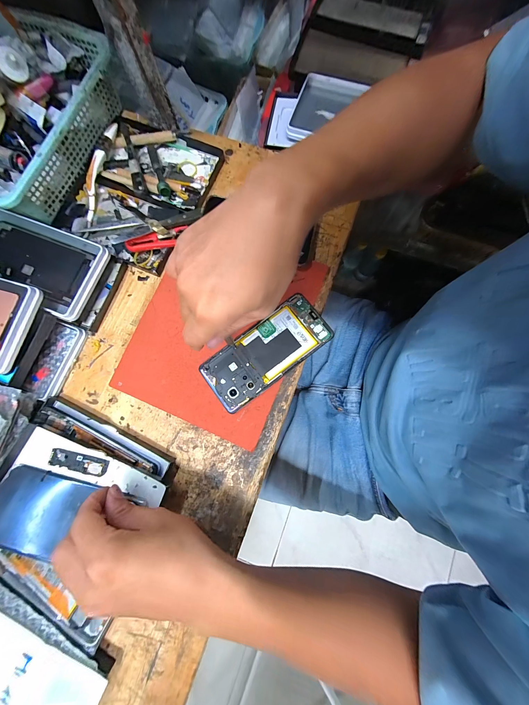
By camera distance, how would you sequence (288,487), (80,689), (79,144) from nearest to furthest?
(80,689) < (79,144) < (288,487)

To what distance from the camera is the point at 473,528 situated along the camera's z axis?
23.9 centimetres

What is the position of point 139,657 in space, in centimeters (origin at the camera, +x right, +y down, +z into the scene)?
(-13.5, 32.9, 26.9)

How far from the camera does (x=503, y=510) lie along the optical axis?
214 millimetres

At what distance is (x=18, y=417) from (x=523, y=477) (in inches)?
19.14

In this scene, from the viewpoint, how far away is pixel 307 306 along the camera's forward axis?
12.44 inches

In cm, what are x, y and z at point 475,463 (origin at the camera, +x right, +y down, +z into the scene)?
(20.7, 10.9, 24.5)

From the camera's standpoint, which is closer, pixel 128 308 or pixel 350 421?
pixel 128 308

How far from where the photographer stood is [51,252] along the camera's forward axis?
316 millimetres

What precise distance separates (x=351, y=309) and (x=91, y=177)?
0.456 meters

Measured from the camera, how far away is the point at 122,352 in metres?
0.329

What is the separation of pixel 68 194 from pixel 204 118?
1.079 feet

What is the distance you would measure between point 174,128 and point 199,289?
35.4 cm

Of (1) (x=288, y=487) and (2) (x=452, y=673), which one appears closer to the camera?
(2) (x=452, y=673)

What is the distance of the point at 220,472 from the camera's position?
0.981 feet

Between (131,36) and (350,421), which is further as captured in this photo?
(350,421)

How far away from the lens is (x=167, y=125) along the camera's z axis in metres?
0.353

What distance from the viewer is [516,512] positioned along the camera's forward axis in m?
0.202

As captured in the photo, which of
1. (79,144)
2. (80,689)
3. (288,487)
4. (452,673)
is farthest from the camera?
(288,487)

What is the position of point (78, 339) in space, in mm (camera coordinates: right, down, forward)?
(-239, -16, 321)

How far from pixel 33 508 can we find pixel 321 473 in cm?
38.7

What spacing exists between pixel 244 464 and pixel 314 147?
0.309 meters

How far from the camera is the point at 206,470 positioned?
0.300 m
